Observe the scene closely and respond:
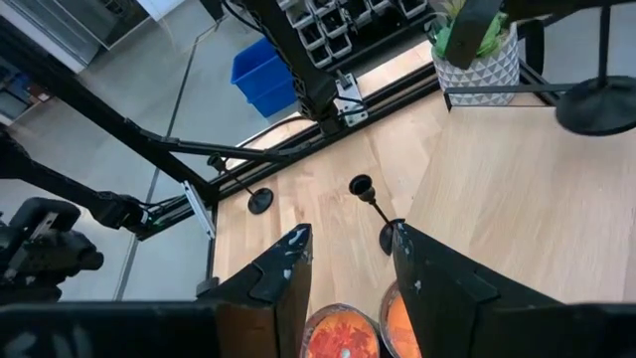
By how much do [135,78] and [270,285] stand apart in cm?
593.9

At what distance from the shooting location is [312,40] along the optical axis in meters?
2.298

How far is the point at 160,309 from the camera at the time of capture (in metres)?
0.035

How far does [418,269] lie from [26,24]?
23.650ft

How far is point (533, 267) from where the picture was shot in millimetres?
295

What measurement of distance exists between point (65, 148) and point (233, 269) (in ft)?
16.190

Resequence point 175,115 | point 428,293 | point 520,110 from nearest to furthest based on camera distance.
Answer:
point 428,293 → point 520,110 → point 175,115

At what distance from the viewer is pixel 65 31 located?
17.393 feet

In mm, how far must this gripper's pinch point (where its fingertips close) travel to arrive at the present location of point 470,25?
173

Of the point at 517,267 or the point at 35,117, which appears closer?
the point at 517,267

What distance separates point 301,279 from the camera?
0.268 feet

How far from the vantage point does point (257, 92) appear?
8.058ft

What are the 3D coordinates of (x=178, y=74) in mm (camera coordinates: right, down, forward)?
(-1885, -1440, 4248)

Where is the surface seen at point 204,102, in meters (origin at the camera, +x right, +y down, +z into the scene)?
(-1.200, -0.822, 3.318)

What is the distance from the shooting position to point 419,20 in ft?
7.316

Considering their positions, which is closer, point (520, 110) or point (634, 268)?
point (634, 268)

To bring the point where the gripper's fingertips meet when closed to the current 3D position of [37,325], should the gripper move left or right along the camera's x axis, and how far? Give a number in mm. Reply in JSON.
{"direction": "left", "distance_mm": 42}

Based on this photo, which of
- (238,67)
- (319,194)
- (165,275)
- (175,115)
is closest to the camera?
(319,194)

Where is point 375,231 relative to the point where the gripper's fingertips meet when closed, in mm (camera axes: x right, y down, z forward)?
(88, 69, 461)

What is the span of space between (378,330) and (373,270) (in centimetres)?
28.1

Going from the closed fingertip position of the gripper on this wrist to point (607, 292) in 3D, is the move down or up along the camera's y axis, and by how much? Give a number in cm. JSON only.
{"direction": "down", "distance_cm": 7.2}

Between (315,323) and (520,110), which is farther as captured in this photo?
(520,110)

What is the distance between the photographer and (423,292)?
0.080 meters

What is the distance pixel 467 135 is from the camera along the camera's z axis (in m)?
0.409

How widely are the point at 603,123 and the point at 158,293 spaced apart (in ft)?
7.353

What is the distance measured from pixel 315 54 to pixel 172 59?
133.65 inches

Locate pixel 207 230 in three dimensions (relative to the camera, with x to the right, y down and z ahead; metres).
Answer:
(-0.275, 0.118, 0.782)
